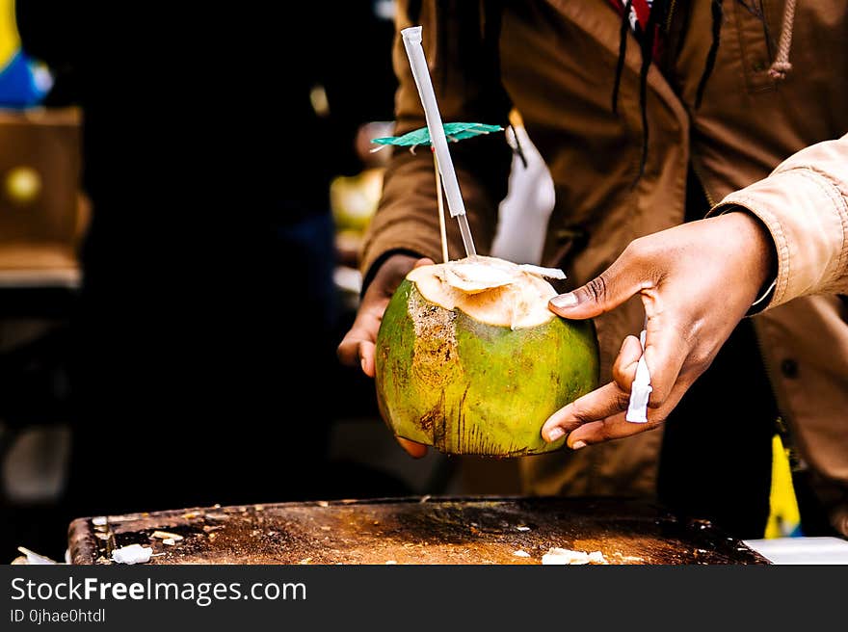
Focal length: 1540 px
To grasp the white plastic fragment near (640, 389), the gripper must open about 1.3 cm.
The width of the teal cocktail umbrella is 9.1 cm.
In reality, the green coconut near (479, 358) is 15.0 cm wide.
